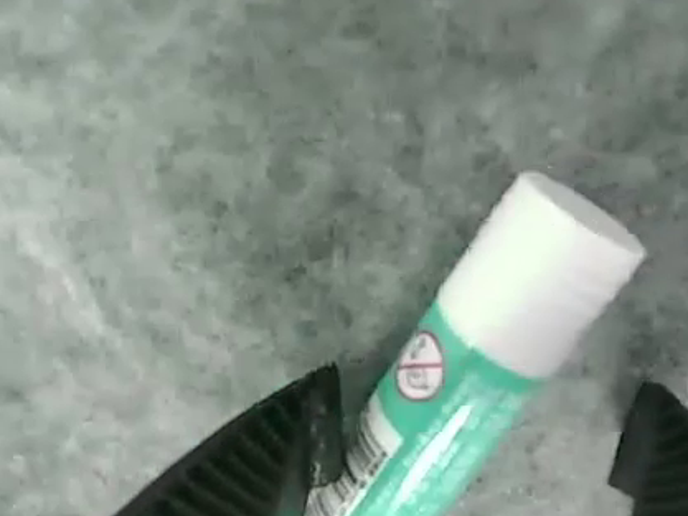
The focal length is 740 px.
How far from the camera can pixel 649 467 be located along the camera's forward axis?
0.097 metres

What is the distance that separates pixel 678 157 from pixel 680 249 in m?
0.014

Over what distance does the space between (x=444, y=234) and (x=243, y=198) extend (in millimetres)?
32

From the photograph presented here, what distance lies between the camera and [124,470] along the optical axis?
13.8 cm

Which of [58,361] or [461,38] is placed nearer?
[461,38]

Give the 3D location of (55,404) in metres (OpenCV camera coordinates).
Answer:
(-0.051, 0.026, 0.136)

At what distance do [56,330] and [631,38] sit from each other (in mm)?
102

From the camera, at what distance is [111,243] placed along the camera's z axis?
124mm

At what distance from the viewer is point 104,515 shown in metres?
0.143

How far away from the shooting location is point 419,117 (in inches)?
4.27

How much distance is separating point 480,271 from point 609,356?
28 mm

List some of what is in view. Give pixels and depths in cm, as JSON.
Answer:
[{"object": "glue stick", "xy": [520, 290], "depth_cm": 10.3}]

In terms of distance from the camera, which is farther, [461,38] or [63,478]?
[63,478]

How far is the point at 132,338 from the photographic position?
0.129 m

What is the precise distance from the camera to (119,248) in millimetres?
124

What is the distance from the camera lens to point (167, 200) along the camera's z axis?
12.0cm

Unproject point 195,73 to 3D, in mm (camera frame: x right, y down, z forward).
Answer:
(-22, -27, 112)
